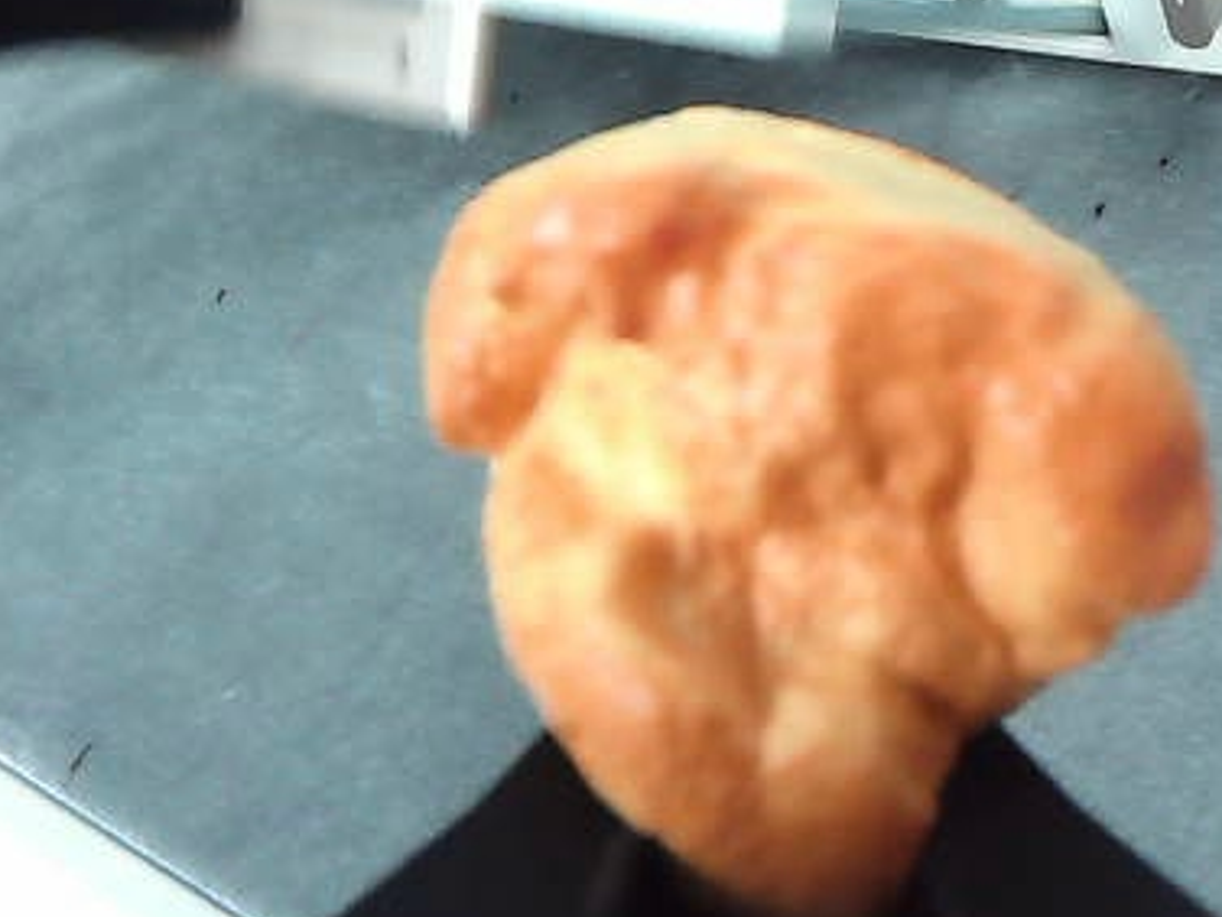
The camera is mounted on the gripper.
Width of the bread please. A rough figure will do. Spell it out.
Four centimetres
